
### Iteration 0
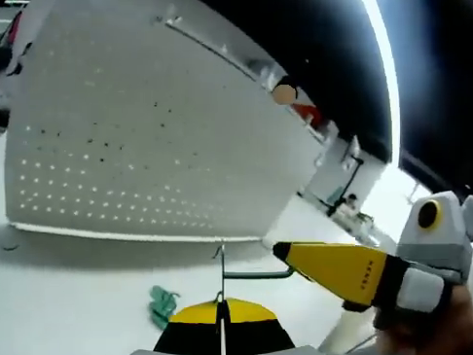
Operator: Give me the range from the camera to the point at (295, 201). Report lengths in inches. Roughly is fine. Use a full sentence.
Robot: The camera's distance to the point at (295, 201) comes out to 68 inches.
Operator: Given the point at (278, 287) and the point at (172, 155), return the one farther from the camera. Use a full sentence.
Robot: Measured from the camera, the farther of the point at (278, 287) and the point at (172, 155) is the point at (278, 287).
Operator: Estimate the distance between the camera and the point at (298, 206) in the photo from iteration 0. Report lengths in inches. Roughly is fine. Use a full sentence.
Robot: Measured from the camera, the point at (298, 206) in the photo from iteration 0 is 61 inches away.

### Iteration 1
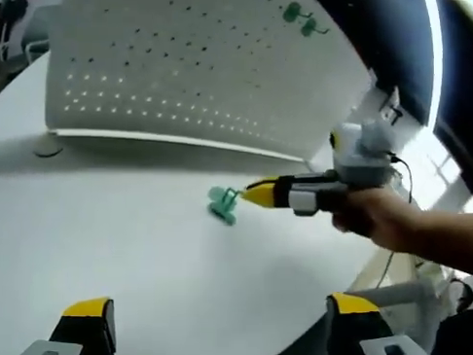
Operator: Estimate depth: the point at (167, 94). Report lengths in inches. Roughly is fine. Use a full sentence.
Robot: The point at (167, 94) has a depth from the camera of 12 inches.
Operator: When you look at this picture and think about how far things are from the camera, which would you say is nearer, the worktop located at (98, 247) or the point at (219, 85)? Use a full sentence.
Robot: In the comparison between the worktop located at (98, 247) and the point at (219, 85), the closer to the camera is the worktop located at (98, 247).
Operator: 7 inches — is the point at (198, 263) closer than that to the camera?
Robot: no

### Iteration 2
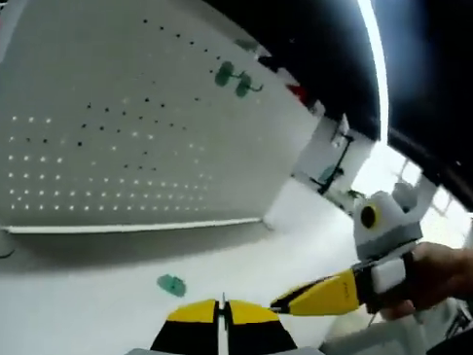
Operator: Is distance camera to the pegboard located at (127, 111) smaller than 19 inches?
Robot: yes
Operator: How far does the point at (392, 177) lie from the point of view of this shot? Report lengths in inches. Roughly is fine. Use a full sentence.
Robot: From the look of it, the point at (392, 177) is 166 inches from the camera.
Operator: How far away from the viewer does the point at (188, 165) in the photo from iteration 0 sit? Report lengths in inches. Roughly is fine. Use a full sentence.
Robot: The camera sees the point at (188, 165) in the photo from iteration 0 at a depth of 15 inches.
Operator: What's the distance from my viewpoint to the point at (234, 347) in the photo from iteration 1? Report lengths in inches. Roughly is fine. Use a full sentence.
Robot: Measured from the camera, the point at (234, 347) in the photo from iteration 1 is 6 inches away.
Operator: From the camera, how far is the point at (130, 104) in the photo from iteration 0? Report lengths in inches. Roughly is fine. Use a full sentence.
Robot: The scene depth at the point at (130, 104) in the photo from iteration 0 is 10 inches.
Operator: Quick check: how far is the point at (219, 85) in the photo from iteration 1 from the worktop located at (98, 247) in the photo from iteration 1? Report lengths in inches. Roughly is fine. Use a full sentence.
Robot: The distance separating the point at (219, 85) in the photo from iteration 1 and the worktop located at (98, 247) in the photo from iteration 1 is roughly 12 inches.
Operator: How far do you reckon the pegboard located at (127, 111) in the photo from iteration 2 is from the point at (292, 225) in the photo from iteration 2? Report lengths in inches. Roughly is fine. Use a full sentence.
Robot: Between the pegboard located at (127, 111) in the photo from iteration 2 and the point at (292, 225) in the photo from iteration 2, the distance is 28 inches.
